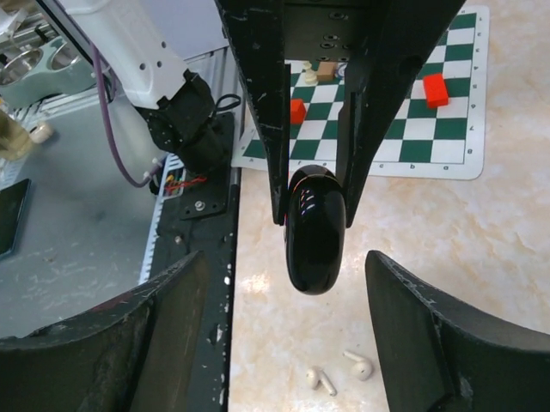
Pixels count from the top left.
Q1. Which lies at the greater depth: the spot at x=365, y=216 or the spot at x=339, y=72?
A1. the spot at x=339, y=72

Q2. Which lies at the greater depth: the spot at x=301, y=336 or the spot at x=322, y=50?
A2. the spot at x=301, y=336

Q3. Which lies at the greater depth: the spot at x=362, y=276 or the spot at x=463, y=91?
A3. the spot at x=463, y=91

